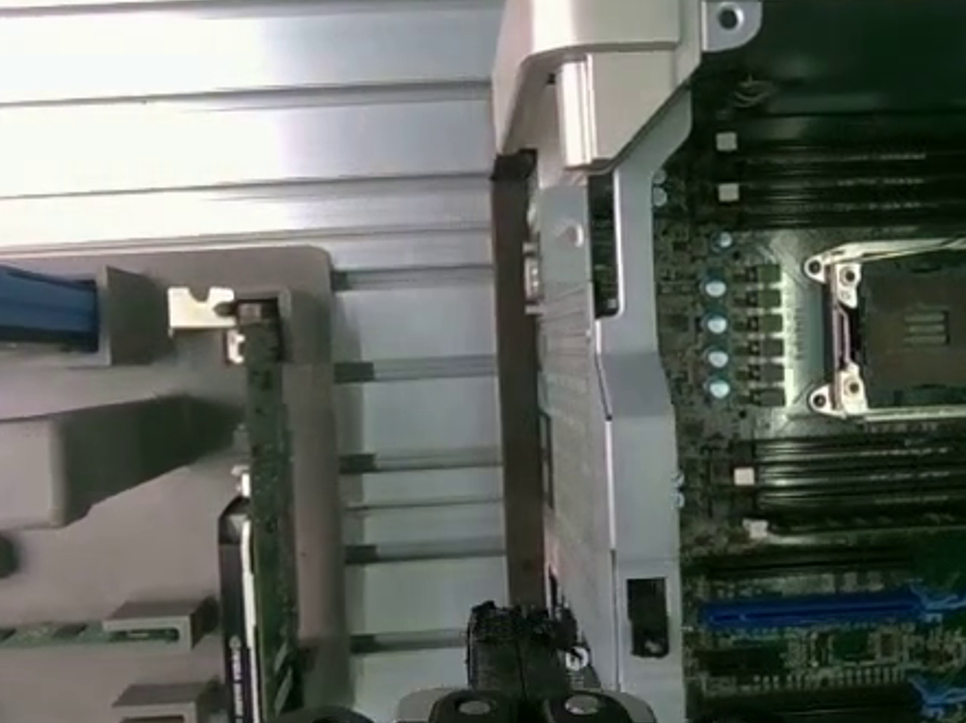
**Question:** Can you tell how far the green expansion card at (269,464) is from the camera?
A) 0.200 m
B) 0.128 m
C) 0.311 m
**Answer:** C) 0.311 m

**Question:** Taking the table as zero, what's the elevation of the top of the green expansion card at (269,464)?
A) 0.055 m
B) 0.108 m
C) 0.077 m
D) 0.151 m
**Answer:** C) 0.077 m

